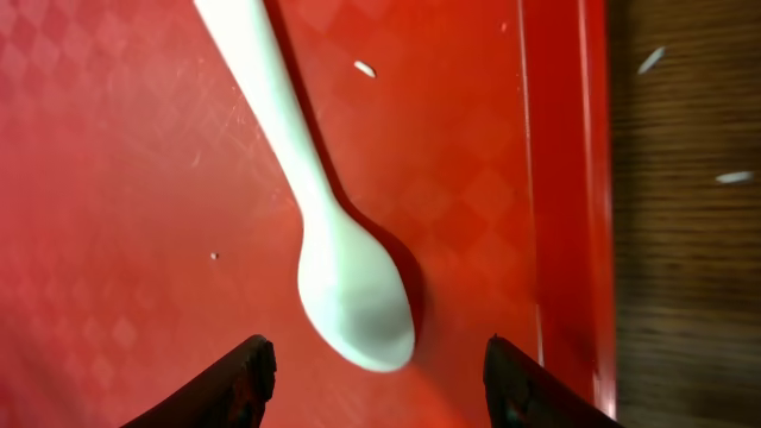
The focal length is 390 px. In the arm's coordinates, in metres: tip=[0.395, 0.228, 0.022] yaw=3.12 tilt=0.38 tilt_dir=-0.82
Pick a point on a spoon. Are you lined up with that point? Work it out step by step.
Spoon: pixel (327, 257)
Going straight down, the gripper lands at: (397, 315)
Error right in the image ≈ -0.021 m
Error up in the image ≈ 0.017 m
Image right, in the arm's axes = (cos(yaw), sin(yaw)) = (cos(3.12), sin(3.12)) = (-1.000, 0.022)
Image up, in the arm's axes = (-sin(yaw), cos(yaw)) = (-0.022, -1.000)
Move = error right × image right + error up × image up = -0.021 × (-1.000, 0.022) + 0.017 × (-0.022, -1.000) = (0.021, -0.017) m
Target = tip + move = (0.395, 0.228) + (0.021, -0.017) = (0.416, 0.211) m
Distance to move = √(0.021² + (-0.017)²) = 0.027 m
Lined up (within 0.02 m)? 0.027 ≥ 0.02, so no
